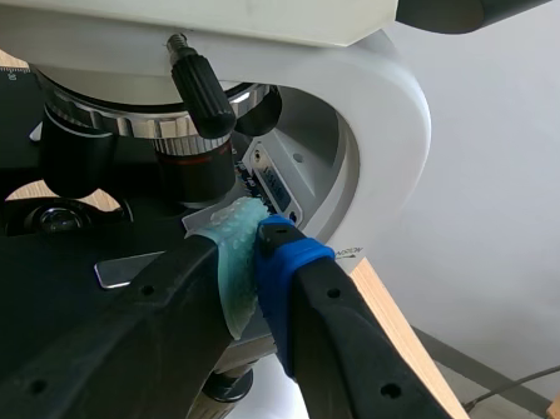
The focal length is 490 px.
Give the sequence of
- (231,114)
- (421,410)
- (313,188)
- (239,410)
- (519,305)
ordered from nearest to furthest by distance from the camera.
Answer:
(421,410) → (231,114) → (313,188) → (239,410) → (519,305)

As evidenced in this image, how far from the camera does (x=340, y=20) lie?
108mm

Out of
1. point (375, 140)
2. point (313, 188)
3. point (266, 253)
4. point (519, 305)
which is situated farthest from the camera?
point (519, 305)

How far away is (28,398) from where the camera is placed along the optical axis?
0.210ft

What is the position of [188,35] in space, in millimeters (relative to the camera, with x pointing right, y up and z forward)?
(-19, 36, 104)

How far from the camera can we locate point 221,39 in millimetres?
110

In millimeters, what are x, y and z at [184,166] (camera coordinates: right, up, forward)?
(-27, 12, 139)

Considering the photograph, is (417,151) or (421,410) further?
(417,151)

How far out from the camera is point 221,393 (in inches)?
7.88

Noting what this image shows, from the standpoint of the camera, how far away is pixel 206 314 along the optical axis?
4.19 inches

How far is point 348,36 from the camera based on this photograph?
113 millimetres

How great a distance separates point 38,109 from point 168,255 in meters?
0.121

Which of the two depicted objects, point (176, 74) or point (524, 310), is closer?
point (176, 74)

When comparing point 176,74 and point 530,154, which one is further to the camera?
point 530,154

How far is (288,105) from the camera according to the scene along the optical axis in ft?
0.727

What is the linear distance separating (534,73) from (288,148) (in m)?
0.866

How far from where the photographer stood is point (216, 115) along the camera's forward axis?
3.55 inches

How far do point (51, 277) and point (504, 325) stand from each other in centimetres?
139.1

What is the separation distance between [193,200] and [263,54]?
0.052 metres

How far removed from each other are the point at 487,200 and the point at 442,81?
0.316m

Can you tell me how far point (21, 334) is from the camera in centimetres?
13.6

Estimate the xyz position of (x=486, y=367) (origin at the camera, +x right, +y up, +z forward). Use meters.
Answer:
(0.623, -0.476, 1.430)

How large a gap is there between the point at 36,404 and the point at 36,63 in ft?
0.247
